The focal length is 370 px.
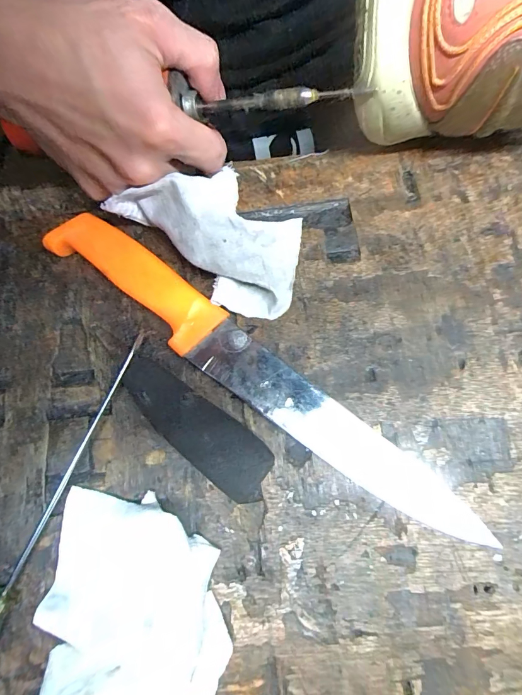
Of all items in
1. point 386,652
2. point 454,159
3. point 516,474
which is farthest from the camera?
point 454,159

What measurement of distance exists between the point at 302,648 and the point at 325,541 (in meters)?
0.048

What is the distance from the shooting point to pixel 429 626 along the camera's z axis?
176 millimetres

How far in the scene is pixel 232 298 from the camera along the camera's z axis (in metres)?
0.218

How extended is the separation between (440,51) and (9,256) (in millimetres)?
266

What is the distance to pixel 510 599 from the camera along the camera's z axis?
17.8 cm

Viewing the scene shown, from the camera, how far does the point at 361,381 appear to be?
0.210 m

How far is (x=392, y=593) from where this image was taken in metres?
0.181

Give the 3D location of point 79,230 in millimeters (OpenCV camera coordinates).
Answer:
(-110, -72, 223)

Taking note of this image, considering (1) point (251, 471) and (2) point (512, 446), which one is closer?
(1) point (251, 471)

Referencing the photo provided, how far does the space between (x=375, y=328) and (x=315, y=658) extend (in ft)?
0.562

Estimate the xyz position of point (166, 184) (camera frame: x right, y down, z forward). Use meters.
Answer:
(-0.054, -0.093, 0.208)

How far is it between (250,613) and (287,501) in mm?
55

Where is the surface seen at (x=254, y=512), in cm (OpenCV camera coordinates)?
(-0.4, 8.8, 19.4)

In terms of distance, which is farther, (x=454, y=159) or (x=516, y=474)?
(x=454, y=159)

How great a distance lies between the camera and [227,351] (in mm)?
209

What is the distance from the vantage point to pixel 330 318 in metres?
0.222

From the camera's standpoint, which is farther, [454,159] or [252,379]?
[454,159]

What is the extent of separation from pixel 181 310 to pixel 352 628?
0.185 m

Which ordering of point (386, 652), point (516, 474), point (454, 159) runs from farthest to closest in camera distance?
point (454, 159) → point (516, 474) → point (386, 652)

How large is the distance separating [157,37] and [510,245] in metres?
0.232

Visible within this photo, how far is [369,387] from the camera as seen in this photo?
209mm

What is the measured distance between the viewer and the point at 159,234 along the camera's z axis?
0.244 m
